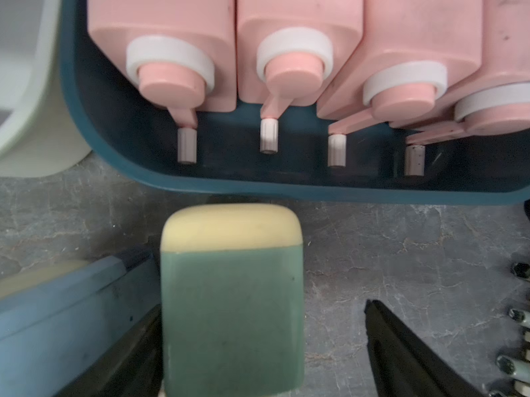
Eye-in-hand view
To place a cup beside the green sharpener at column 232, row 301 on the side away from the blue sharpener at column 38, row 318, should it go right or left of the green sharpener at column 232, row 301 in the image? right
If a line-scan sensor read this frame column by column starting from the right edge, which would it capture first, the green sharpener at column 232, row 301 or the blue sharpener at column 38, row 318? the green sharpener
